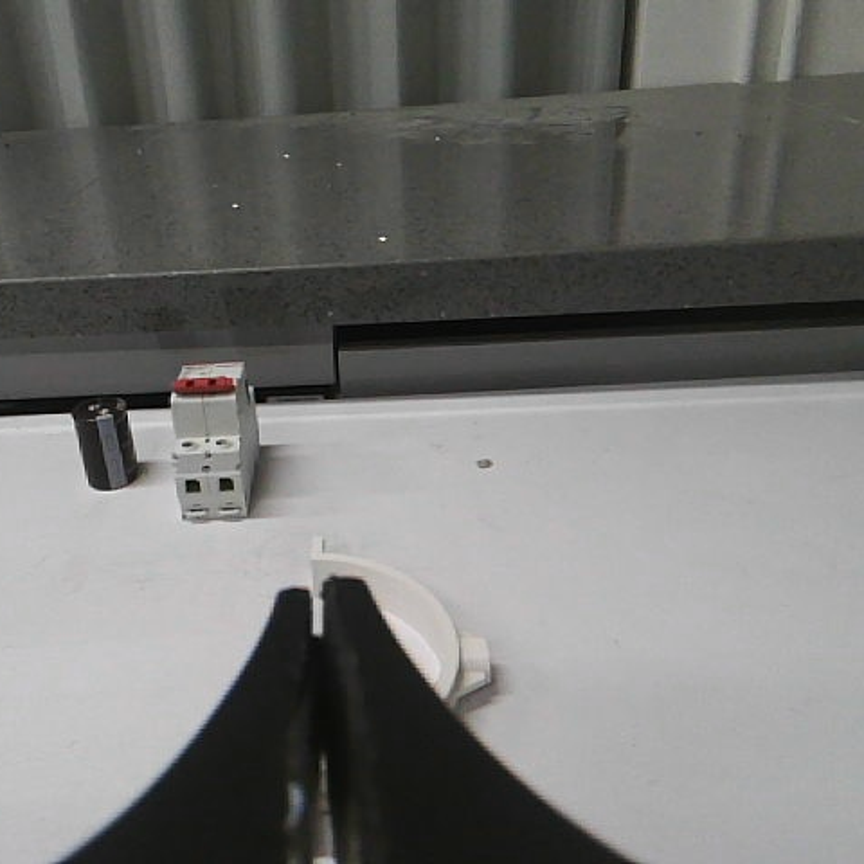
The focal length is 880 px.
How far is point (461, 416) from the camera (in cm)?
55.0
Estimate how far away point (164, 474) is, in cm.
51.6
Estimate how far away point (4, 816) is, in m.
0.314
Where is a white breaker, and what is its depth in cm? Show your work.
Pixel: (213, 400)
Edge pixels: (212, 365), (219, 518)
Apparent size = sqrt((219 - 212)**2 + (518 - 365)**2) = 153 px
True size ~ 8.1 cm
Distance from the camera = focal length * true size / apparent size = 880 * 8.1 / 153 = 46.6 cm
